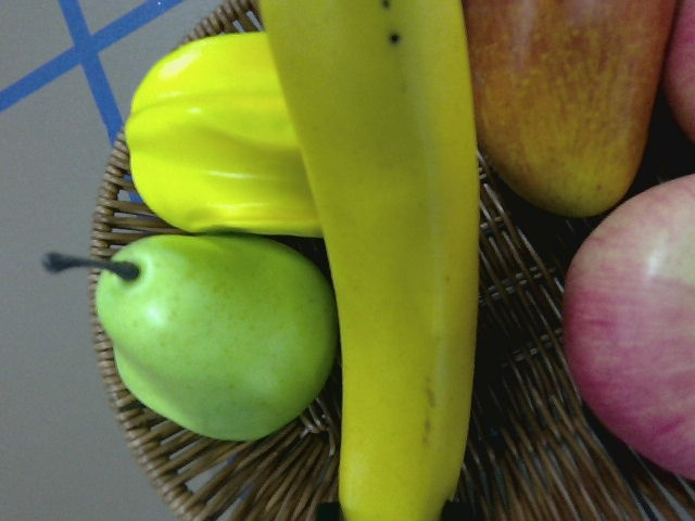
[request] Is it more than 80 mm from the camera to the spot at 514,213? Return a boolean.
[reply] true
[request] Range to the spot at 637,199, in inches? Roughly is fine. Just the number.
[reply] 6
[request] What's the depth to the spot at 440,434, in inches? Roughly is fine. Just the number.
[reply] 5
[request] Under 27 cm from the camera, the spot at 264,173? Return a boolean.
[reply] true
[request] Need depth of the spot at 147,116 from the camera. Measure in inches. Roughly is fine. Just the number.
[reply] 6
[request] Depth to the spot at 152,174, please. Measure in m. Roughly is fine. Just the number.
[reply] 0.16
